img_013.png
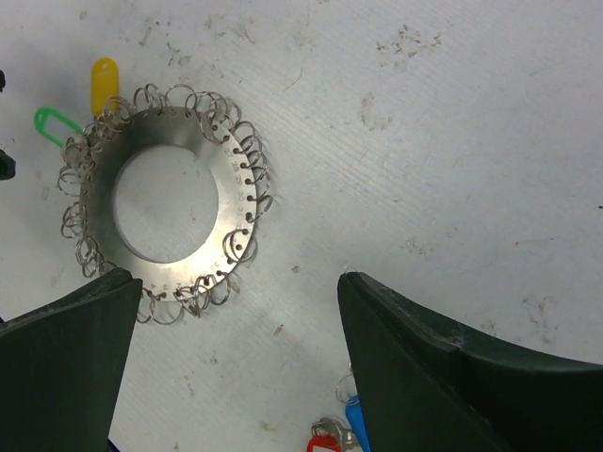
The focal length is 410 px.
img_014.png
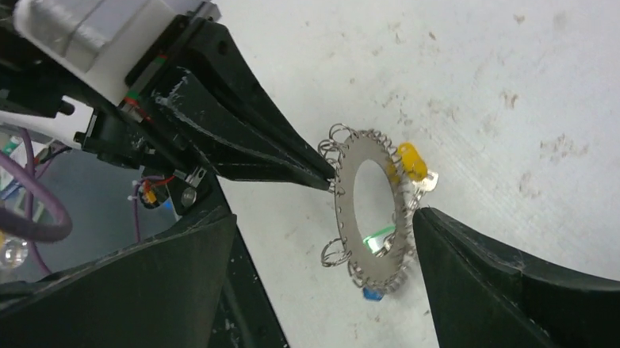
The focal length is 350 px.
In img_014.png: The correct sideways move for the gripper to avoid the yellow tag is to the left.
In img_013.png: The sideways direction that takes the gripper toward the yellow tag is left.
